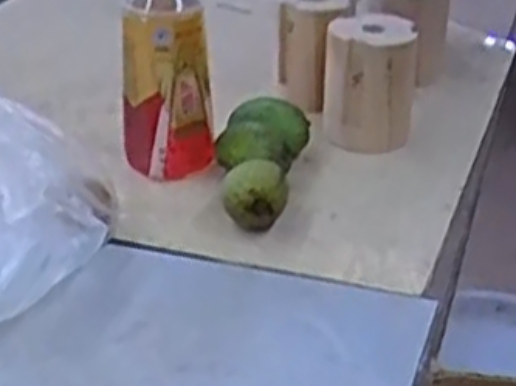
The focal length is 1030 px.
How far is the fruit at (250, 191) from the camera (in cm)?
80.2
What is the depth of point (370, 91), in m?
0.899
